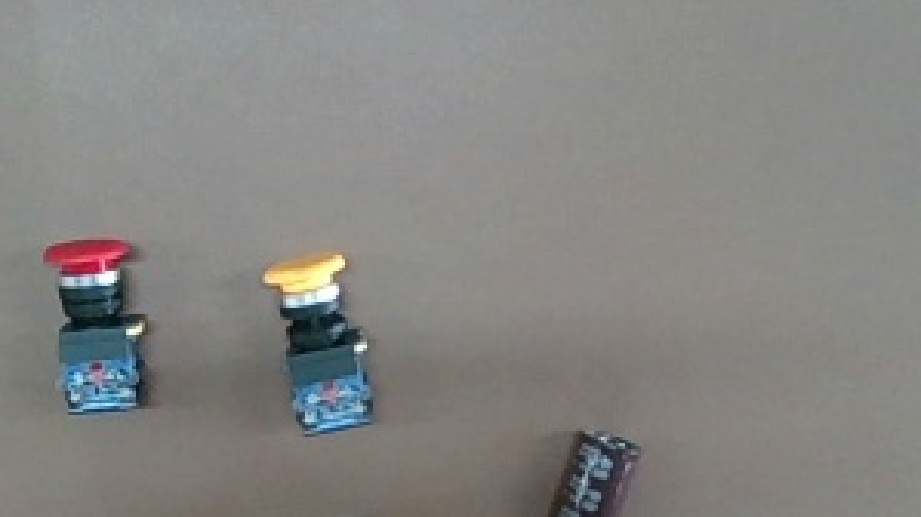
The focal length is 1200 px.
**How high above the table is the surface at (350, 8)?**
Its height is 0.0 inches.

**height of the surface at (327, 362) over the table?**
Its height is 1.0 inches.

